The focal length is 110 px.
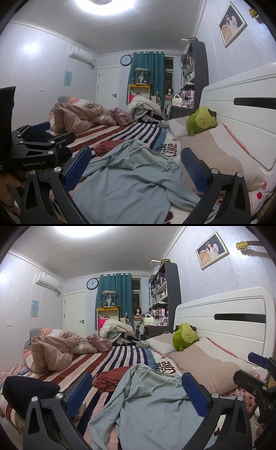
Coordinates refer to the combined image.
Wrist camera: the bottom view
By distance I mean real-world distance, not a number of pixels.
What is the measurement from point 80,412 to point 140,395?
0.876 ft

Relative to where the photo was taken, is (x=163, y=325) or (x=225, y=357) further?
(x=163, y=325)

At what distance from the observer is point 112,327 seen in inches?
75.93

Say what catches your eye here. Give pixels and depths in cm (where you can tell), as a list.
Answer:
- crumpled light blue garment (146,408): 34.3 cm
- crumpled pinkish quilt (51,350): 56.2 cm
- green plush toy (185,336): 88.5 cm
- white headboard (224,316): 64.4 cm
- dark navy garment (27,391)
- pink bag (100,342): 114.3 cm

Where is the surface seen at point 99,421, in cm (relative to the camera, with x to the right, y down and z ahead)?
(-12.6, 25.6, 25.6)

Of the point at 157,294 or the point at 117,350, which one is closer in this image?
the point at 117,350

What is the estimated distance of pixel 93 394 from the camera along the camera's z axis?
0.441m

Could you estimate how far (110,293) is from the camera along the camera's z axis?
2.824m

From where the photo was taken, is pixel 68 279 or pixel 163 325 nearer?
pixel 163 325

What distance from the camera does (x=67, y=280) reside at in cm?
267.9

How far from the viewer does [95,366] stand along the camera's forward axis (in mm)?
793

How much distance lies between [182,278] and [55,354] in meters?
2.004

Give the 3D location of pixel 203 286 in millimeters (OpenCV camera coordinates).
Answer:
(820, -691, 994)

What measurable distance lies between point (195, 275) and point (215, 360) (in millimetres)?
1231

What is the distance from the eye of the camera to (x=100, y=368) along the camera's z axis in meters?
0.764

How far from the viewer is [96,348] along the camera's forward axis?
1160 mm

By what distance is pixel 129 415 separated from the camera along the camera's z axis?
0.982 feet

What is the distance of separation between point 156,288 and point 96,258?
1847 millimetres
